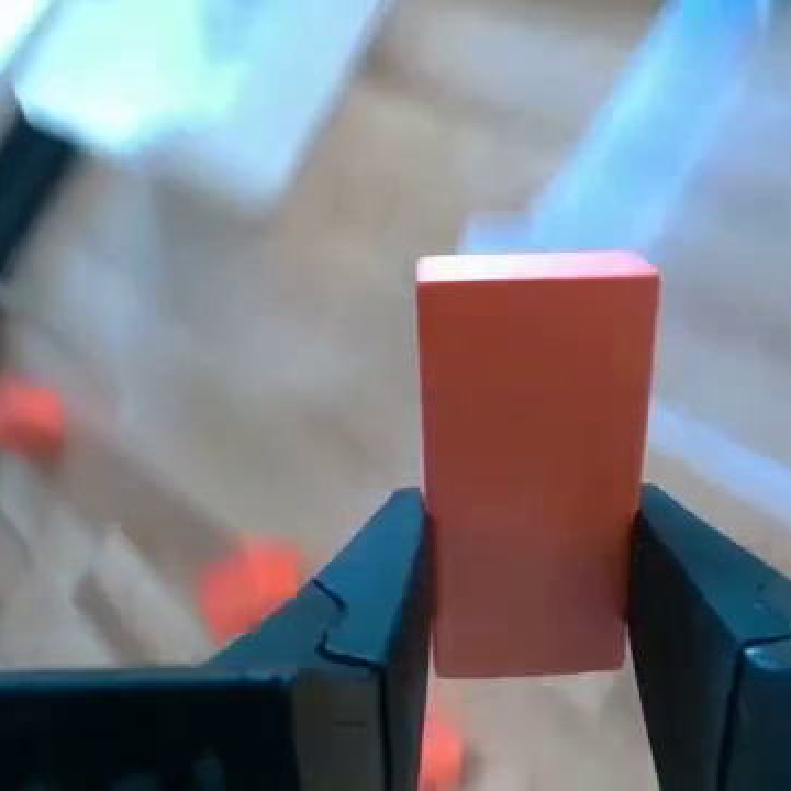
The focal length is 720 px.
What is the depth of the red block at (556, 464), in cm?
9.3
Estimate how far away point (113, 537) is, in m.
0.375
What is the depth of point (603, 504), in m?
0.095
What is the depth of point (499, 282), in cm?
8.5
